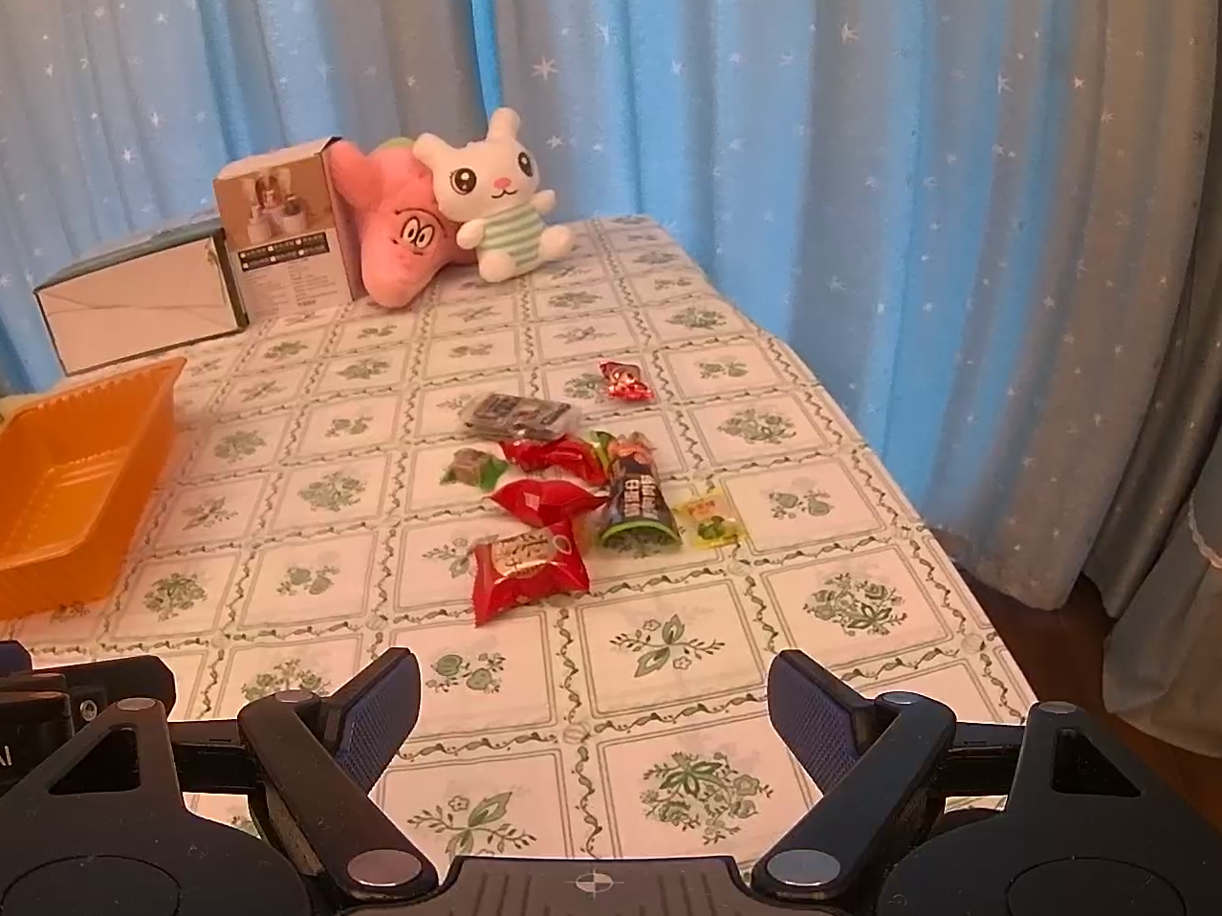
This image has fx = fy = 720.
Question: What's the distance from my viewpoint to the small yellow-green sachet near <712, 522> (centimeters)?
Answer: I'd estimate 40.7 cm.

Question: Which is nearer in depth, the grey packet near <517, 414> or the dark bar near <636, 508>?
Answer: The dark bar, I think.

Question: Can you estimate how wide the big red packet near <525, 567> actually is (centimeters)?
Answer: Around 3.7 cm, I'd say.

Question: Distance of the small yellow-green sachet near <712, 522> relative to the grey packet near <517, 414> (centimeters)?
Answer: I'd say 17.1 cm.

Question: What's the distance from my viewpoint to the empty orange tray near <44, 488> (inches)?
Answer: The camera is 21.0 in from the empty orange tray near <44, 488>.

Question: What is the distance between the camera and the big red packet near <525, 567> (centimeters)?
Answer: Around 36.7 cm.

